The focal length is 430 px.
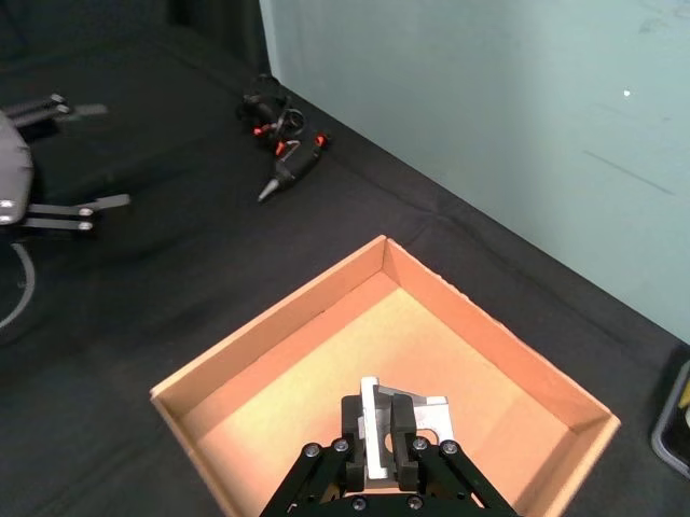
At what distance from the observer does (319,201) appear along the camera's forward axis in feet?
1.37

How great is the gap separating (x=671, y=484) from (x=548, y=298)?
0.14 metres

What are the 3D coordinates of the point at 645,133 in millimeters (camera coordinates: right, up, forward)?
(364, 153, 508)

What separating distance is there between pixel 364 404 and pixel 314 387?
0.16 m

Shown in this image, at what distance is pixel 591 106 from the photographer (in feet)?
1.77

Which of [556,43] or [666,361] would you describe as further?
[556,43]

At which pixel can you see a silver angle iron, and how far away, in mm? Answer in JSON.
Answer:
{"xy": [431, 411], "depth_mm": 157}

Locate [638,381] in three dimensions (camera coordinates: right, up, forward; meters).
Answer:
(0.218, -0.090, 0.311)

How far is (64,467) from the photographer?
0.845 ft

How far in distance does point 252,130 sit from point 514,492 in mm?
426

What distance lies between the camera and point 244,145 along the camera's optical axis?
1.542 ft

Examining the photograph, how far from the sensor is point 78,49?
0.60 m

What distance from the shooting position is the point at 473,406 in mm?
293

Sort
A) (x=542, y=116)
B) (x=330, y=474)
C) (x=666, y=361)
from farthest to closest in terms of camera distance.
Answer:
1. (x=542, y=116)
2. (x=666, y=361)
3. (x=330, y=474)

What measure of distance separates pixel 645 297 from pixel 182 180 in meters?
0.65

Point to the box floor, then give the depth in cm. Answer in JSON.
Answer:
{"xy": [325, 400], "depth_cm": 29.1}

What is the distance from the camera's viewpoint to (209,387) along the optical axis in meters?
0.28

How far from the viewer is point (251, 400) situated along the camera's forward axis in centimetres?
28.8

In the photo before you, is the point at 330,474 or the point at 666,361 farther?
the point at 666,361
